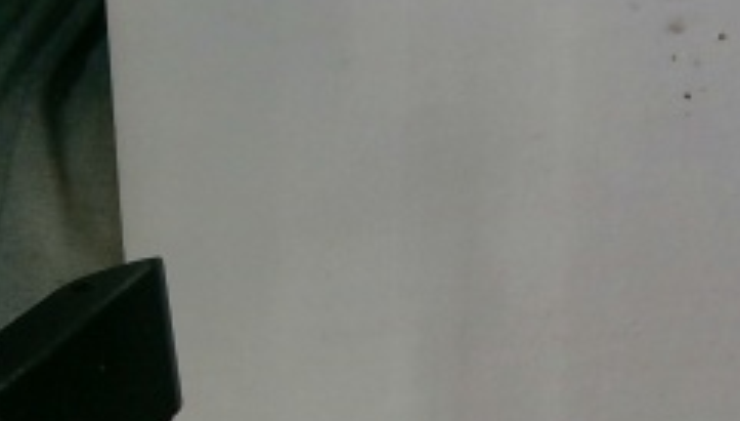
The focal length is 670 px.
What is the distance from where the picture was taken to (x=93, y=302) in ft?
0.27

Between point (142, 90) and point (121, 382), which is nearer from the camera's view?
point (121, 382)

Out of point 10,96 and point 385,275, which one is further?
point 10,96

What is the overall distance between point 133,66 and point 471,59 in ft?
0.36

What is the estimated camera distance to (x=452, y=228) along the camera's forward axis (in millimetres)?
217

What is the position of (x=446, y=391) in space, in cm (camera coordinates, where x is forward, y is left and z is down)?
(21.9, -2.6, 6.1)

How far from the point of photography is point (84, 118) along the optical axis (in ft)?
1.05

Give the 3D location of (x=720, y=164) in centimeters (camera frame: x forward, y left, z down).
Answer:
(20.7, -11.3, -1.5)

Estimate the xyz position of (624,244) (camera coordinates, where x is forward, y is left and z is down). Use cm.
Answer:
(21.1, -8.3, 1.1)

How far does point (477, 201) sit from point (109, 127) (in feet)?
0.61

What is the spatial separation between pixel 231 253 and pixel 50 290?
12.5cm

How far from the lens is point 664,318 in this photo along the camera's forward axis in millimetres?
210

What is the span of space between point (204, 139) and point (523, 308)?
11.9 cm

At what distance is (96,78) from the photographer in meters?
0.33

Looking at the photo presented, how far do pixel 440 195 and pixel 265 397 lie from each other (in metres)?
0.09

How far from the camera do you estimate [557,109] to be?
0.697 feet

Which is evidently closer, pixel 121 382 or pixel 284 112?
pixel 121 382

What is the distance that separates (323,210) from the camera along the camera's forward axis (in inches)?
8.74

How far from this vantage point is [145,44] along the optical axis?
22.7cm

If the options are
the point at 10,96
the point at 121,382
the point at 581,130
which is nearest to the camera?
the point at 121,382

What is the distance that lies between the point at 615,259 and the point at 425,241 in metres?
0.06

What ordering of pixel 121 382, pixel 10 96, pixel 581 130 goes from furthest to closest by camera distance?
pixel 10 96, pixel 581 130, pixel 121 382

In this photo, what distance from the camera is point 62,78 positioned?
0.33m
